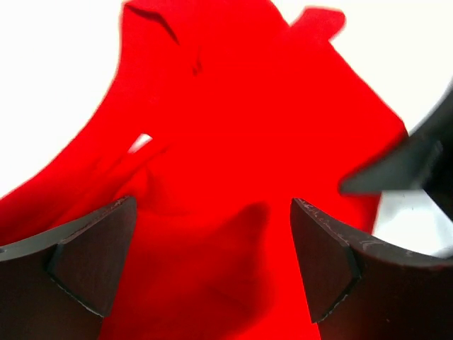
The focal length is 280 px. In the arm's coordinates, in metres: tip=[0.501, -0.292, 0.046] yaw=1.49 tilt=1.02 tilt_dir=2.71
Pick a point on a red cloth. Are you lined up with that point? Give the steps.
Red cloth: pixel (257, 116)
Where the gripper would land if lowered straight down: (195, 201)
Gap right in the image ≈ 0.045 m
Gap up in the image ≈ 0.058 m
Image right, in the arm's axes = (cos(yaw), sin(yaw)) = (cos(1.49), sin(1.49)) = (0.081, 0.997)
Image up, in the arm's axes = (-sin(yaw), cos(yaw)) = (-0.997, 0.081)
Move = gap right × image right + gap up × image up = 0.045 × (0.081, 0.997) + 0.058 × (-0.997, 0.081) = (-0.054, 0.050) m
Goal = tip + move = (0.501, -0.292) + (-0.054, 0.050) = (0.447, -0.242) m
Distance to move = √((-0.054)² + 0.050²) = 0.074 m
Lined up (within 0.02 m)? 0.074 ≥ 0.02, so no
